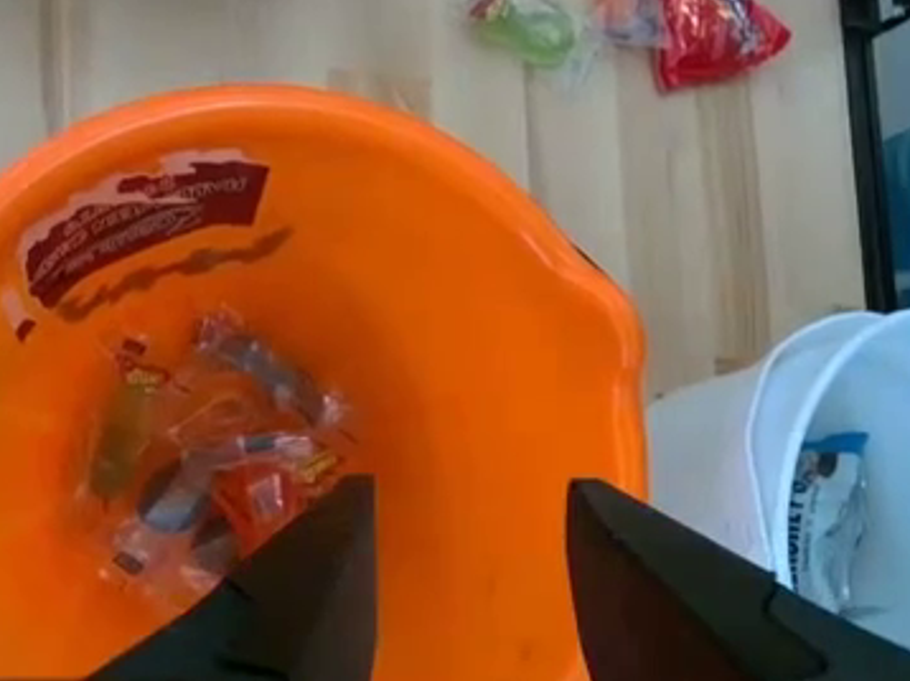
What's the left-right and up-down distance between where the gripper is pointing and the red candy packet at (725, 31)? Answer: Right by 136 millimeters, then up by 72 millimeters.
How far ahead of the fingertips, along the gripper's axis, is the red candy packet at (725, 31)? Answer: 306 millimeters.
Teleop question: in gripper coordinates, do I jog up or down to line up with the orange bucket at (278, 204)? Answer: Up.
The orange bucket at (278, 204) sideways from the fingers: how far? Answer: Left by 42 millimeters.
